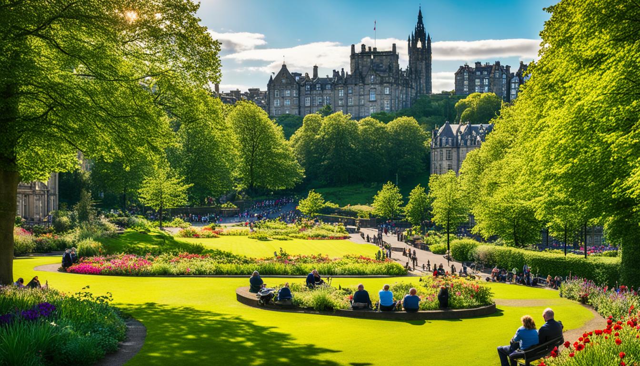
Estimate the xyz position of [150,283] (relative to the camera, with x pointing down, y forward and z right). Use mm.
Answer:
(4609, 25969, -7768)

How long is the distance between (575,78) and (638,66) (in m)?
4.93

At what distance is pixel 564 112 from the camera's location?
22.3 m

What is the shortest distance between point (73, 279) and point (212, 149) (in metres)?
52.6

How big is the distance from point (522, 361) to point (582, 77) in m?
13.3

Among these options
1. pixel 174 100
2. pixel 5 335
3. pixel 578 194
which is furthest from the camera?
pixel 174 100

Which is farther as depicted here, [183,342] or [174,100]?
[174,100]

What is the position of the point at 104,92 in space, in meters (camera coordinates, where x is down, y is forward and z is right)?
(-3.20, 20.11, -7.64)

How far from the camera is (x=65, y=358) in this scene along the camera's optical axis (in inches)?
466

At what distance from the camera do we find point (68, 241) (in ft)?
125

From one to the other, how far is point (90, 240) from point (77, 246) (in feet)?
4.03

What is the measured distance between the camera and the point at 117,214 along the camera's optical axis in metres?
59.5

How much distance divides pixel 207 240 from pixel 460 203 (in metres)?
25.7

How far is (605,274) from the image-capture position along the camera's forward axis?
29734 millimetres

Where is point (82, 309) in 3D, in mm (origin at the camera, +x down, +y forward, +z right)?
(3246, 14570, -6095)

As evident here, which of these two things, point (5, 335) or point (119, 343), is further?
point (119, 343)

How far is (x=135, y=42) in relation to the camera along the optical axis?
2498 centimetres

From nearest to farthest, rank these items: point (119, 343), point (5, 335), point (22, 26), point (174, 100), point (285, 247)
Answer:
point (5, 335) → point (119, 343) → point (22, 26) → point (174, 100) → point (285, 247)

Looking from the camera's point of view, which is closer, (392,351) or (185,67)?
(392,351)

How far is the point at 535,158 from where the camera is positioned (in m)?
26.7

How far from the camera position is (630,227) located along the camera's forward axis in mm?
24984

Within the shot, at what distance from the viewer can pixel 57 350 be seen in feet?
38.8

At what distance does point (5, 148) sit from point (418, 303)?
47.2 ft
